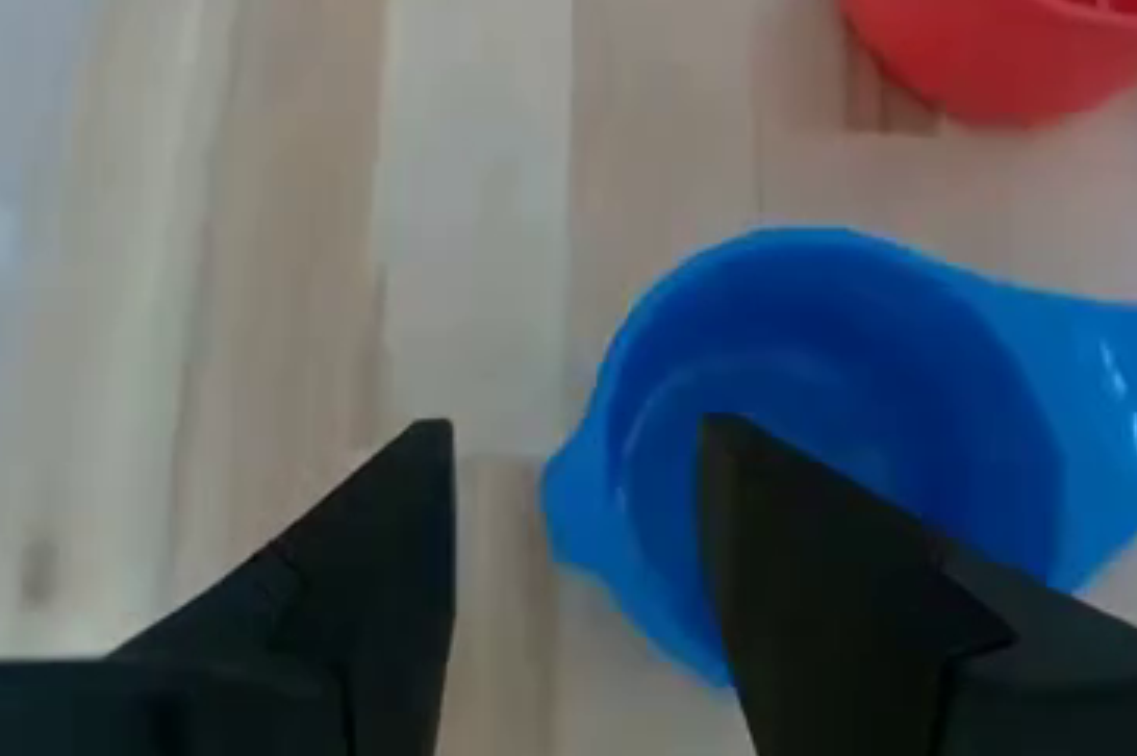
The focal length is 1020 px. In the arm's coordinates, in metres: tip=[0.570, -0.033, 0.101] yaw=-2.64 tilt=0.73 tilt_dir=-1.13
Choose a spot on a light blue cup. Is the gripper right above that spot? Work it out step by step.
Light blue cup: at (1038, 413)
Where the gripper would land: (507, 567)
Error right in the picture ≈ 0.084 m
Error up in the picture ≈ 0.020 m
Picture right, in the arm's axes = (cos(yaw), sin(yaw)) = (cos(-2.64), sin(-2.64)) = (-0.877, -0.481)
Picture up, in the arm's axes = (-sin(yaw), cos(yaw)) = (0.481, -0.877)
Move = error right * picture right + error up * picture up = 0.084 * (-0.877, -0.481) + 0.020 * (0.481, -0.877) = (-0.064, -0.058) m
Target = tip + move = (0.570, -0.033) + (-0.064, -0.058) = (0.506, -0.091) m
Distance to move = sqrt((-0.064)^2 + (-0.058)^2) = 0.086 m
Lined up (within 0.02 m)? 0.086 >= 0.02, so no
